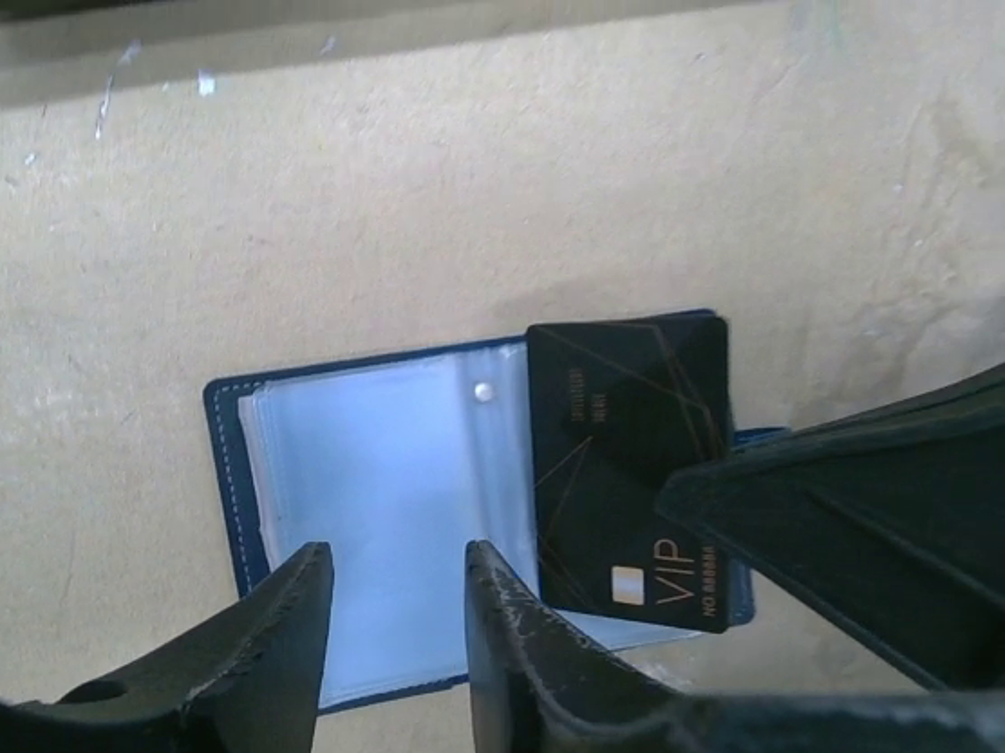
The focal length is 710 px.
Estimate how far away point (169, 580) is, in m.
0.21
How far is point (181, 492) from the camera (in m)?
0.21
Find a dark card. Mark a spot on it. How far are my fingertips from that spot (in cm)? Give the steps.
Where the fingertips would meet: at (396, 558), depth ≈ 14.8 cm
Dark card: at (629, 396), depth ≈ 19.3 cm
Forward = object depth − fingertip depth = 19.3 − 14.8 = 4.5 cm
Right of the fingertips ≈ 6.1 cm
Down from the fingertips ≈ -3.7 cm
Distance = √(forward² + right² + down²) = √(4.5² + 6.1² + (-3.7)²) = 8.4 cm
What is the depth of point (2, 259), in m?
0.20
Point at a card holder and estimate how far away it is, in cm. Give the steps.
Pixel: (393, 459)
Edge pixels: (363, 361), (411, 691)
Size in the image = √((411 − 363)² + (691 − 361)²) = 333 px
Actual size ≈ 10.3 cm
Depth = focal length × actual size / size in the image = 710 × 10.3 / 333 = 22.0 cm
